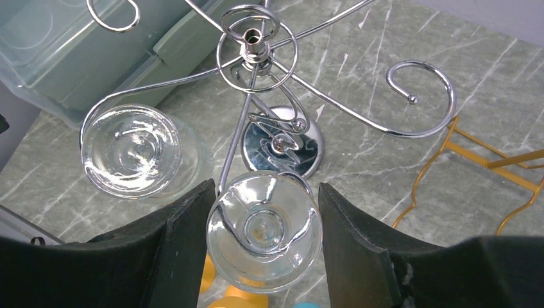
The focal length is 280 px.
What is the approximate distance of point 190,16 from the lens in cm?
41.3

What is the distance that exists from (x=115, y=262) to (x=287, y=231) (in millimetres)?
106

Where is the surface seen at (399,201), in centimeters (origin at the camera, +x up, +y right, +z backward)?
(-8.4, 21.0, -47.5)

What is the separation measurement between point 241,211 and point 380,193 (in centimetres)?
38.3

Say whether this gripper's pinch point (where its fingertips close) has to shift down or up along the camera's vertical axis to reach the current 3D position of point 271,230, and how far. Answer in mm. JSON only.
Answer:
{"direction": "down", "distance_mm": 24}

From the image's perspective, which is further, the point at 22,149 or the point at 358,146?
the point at 22,149

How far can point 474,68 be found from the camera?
1.683 ft

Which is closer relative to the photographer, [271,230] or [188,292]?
[188,292]

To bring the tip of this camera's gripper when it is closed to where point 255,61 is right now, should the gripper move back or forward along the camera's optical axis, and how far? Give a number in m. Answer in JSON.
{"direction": "forward", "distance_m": 0.038}

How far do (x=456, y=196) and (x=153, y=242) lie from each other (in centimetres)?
52.5

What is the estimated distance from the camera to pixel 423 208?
1.544 ft

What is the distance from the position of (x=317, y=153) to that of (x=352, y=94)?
0.437 feet

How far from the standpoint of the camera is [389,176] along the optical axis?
1.589 ft

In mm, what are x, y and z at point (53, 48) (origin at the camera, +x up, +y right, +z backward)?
(126, -271, -333)

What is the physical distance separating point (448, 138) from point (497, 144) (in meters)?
0.118

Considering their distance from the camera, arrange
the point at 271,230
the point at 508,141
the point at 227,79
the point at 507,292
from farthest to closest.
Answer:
the point at 508,141 > the point at 227,79 > the point at 271,230 > the point at 507,292

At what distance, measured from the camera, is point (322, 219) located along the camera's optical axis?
12.9 centimetres

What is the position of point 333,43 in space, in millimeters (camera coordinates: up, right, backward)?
(213, 109, -540)

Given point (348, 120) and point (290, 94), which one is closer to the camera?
point (290, 94)

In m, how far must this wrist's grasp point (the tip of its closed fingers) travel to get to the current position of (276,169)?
0.334

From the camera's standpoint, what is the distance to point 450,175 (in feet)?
1.570

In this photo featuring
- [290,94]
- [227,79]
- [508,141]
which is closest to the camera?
[227,79]

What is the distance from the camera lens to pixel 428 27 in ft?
1.753

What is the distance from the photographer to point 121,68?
40.3 cm

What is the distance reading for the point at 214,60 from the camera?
21.56 inches

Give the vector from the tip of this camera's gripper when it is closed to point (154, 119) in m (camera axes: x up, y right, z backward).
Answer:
(0.038, -0.067, -0.017)

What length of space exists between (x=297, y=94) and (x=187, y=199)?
0.438 m
